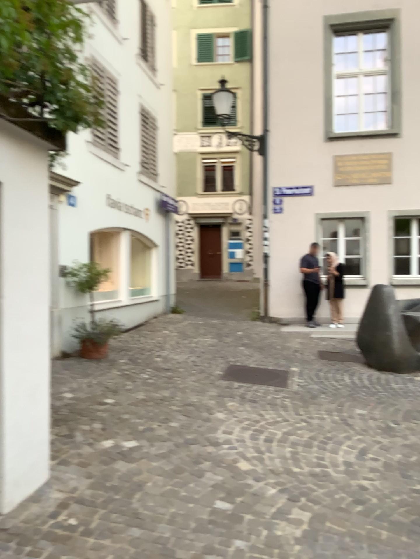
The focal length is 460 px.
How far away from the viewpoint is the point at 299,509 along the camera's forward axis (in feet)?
9.28

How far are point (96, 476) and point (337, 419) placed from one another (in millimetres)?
2479

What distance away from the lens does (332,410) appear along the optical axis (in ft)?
15.6

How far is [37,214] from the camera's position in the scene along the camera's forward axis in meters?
2.76

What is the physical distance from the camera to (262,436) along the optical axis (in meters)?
3.91

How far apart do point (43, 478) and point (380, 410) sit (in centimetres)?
346

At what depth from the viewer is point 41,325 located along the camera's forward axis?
2.80m

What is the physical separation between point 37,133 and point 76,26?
0.65 m

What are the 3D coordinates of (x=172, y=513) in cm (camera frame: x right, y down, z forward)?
(-22, 135, 265)

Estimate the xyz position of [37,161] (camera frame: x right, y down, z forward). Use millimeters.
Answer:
(-1036, -695, 2762)

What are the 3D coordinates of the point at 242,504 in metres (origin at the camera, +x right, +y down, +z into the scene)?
(0.19, 1.38, 2.81)

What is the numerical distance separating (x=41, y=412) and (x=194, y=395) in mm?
2227

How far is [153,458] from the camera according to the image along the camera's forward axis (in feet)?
10.9

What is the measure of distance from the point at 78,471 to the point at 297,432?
1.94 meters

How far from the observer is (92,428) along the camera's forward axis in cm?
377

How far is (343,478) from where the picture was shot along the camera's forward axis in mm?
3320

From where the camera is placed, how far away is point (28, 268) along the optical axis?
270 cm
